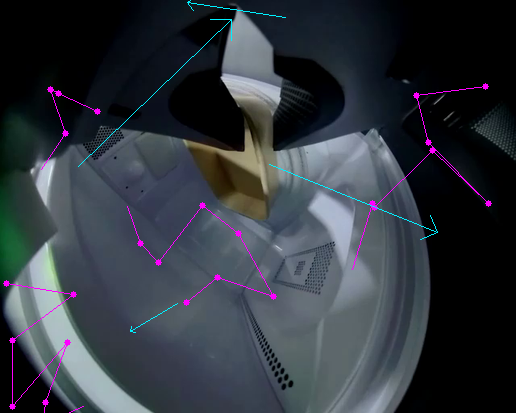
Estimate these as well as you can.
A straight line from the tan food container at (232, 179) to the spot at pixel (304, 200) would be 115mm long.
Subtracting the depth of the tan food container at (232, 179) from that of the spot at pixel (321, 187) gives -44mm.
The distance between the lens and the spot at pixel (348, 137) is 92mm.
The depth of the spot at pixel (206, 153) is 148mm.
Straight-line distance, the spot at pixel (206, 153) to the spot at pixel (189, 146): 25mm.
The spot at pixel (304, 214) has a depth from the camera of 180mm.
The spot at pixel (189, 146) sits 133mm from the camera.
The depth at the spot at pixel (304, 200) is 173mm.
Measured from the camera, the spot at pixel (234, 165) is 161mm away.
